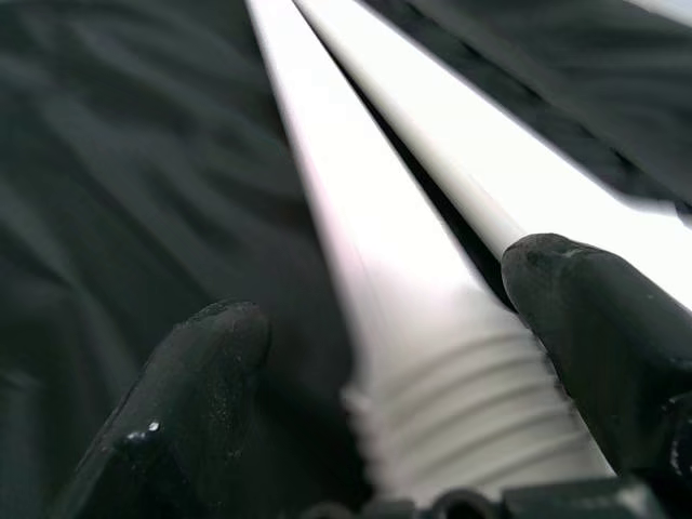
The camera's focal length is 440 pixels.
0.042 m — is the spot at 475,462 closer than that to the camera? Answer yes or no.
no
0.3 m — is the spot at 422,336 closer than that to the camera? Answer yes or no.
yes
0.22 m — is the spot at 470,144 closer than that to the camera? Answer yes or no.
yes
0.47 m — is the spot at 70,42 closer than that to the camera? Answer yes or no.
yes
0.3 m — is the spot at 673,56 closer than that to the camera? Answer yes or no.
yes
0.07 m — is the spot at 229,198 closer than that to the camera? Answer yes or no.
no
